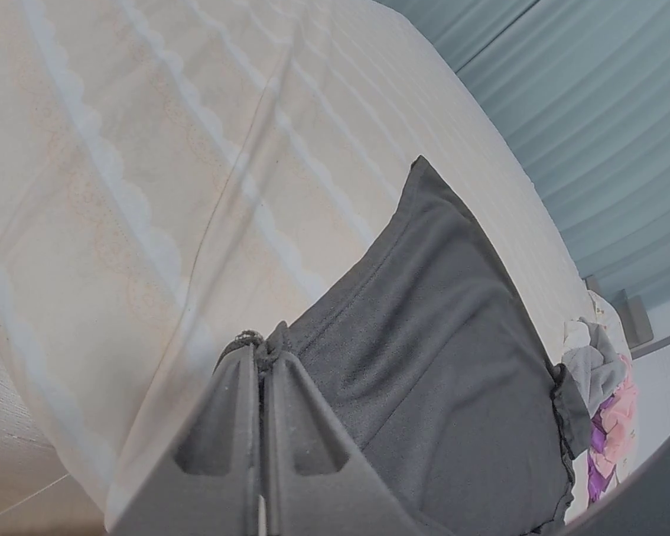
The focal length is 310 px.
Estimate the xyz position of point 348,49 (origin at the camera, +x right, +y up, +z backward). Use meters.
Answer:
(0.034, 0.315, -0.383)

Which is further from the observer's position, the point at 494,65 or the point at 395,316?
the point at 494,65

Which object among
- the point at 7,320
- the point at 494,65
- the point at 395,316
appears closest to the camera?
the point at 7,320

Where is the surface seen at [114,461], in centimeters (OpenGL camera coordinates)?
(-8.3, -8.6, -9.8)

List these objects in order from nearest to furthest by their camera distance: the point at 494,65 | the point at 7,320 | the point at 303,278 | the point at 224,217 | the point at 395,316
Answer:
the point at 7,320 < the point at 224,217 < the point at 303,278 < the point at 395,316 < the point at 494,65

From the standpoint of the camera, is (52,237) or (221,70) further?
(221,70)

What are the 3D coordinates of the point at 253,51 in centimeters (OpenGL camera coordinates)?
(-6.8, 19.6, -22.7)

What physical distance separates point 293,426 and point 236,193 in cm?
13.6

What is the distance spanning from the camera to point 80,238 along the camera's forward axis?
4.13 inches

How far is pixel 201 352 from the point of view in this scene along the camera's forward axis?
0.432 feet

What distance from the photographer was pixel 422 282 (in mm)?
256

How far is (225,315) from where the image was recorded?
0.475 ft

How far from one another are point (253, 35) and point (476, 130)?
709mm

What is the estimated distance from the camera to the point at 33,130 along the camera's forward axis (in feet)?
0.304

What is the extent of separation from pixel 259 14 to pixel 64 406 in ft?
1.273

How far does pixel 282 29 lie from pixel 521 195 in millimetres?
823

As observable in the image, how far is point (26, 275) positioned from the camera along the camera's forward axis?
0.286 feet

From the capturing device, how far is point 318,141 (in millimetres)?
243

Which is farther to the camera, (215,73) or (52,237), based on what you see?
(215,73)

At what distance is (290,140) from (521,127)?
61.68 inches

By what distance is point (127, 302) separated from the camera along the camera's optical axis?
11.5cm

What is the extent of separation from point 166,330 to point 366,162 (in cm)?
23.1

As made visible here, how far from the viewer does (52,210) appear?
0.097 metres
